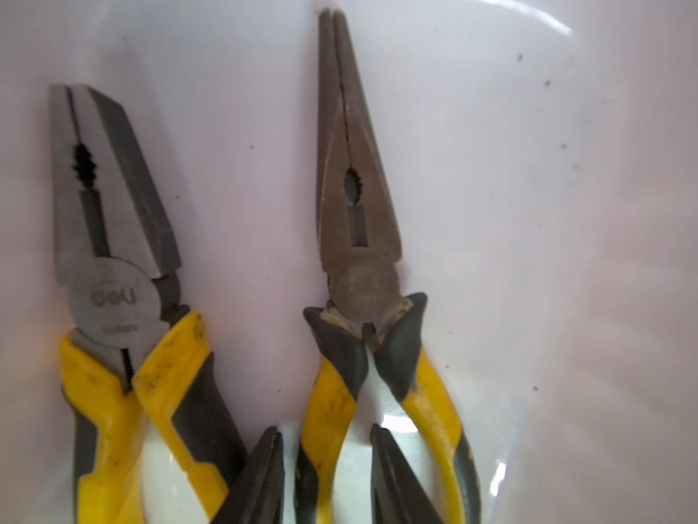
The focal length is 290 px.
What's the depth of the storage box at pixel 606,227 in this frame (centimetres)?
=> Approximately 8.9 cm.
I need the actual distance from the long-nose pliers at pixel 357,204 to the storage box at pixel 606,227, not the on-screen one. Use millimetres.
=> Approximately 75 mm.
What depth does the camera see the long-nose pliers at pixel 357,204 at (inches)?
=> Approximately 2.9 in.
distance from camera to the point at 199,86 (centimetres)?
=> Approximately 7.1 cm.
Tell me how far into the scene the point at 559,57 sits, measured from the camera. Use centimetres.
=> Approximately 8.0 cm.
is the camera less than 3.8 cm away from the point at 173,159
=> No.
